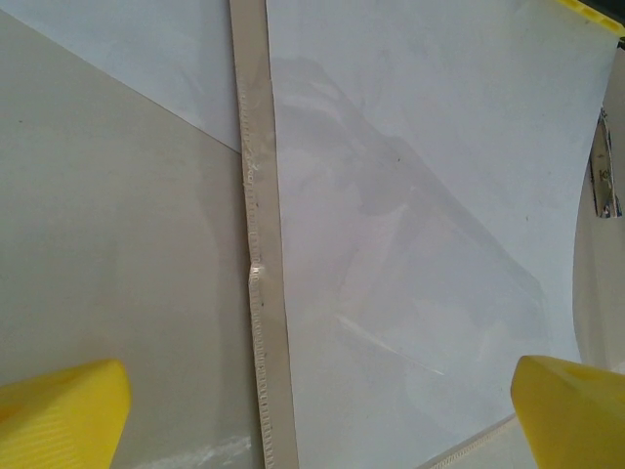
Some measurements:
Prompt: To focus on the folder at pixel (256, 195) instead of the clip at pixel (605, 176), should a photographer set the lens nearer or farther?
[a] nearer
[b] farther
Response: a

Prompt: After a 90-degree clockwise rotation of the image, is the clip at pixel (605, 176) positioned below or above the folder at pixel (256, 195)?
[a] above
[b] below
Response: b

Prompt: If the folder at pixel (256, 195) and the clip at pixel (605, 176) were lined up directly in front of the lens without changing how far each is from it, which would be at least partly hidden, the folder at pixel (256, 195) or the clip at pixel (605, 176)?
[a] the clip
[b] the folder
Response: a

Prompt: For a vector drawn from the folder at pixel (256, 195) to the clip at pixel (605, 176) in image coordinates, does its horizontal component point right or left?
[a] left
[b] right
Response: b

